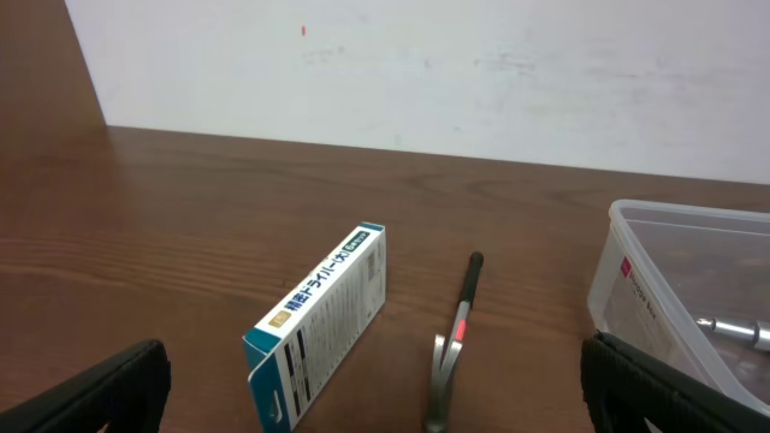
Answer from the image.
> Check whether the container at x=682, y=271 sits less than 6 in away from the jaw tips. Yes or no?
No.
> How far does the TCP still need to travel forward to reach the level of the box at x=297, y=343? A rough figure will do.
4 in.
> Figure out whether the box at x=297, y=343 lies left or right of the hand.
Left.
